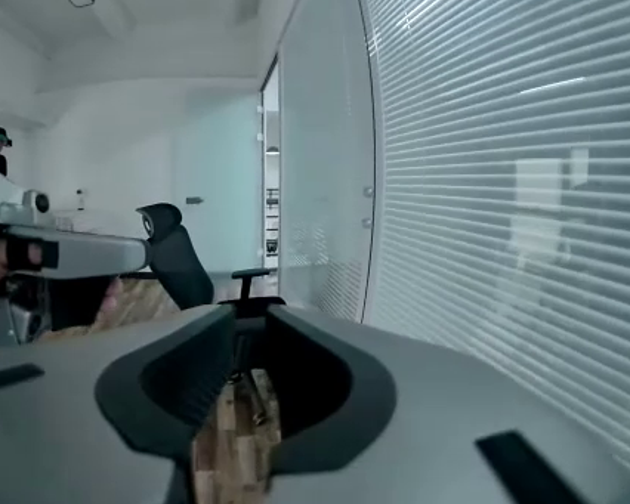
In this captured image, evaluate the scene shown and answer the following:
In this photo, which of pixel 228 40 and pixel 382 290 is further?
pixel 228 40

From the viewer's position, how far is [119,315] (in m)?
1.567

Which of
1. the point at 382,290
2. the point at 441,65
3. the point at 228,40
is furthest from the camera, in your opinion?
the point at 228,40

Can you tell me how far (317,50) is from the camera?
0.850m

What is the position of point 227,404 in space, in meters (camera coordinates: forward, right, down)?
(1.145, -0.444, 0.899)

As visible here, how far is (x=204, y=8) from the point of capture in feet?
4.661

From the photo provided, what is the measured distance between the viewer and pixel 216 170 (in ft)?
7.282

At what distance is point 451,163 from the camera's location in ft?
1.482

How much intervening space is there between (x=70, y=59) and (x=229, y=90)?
2358mm

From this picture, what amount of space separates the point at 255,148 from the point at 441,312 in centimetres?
244.3

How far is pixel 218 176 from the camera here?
224.3cm

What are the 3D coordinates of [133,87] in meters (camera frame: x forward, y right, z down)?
(1.548, -2.054, -1.852)

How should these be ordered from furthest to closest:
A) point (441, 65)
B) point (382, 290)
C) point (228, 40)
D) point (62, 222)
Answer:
point (228, 40) → point (62, 222) → point (382, 290) → point (441, 65)

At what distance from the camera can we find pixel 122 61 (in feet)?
4.465

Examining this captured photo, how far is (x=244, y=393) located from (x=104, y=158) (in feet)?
9.019

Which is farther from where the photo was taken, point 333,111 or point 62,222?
point 62,222

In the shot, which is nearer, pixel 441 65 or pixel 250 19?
pixel 441 65

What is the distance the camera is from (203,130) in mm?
2035

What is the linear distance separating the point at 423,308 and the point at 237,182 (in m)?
2.308

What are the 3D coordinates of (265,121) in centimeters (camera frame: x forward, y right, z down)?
(228.4, -53.9, -153.2)

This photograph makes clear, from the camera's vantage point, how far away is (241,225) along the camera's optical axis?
98.54 inches

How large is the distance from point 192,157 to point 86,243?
2536mm

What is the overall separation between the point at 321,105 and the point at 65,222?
249.4 centimetres
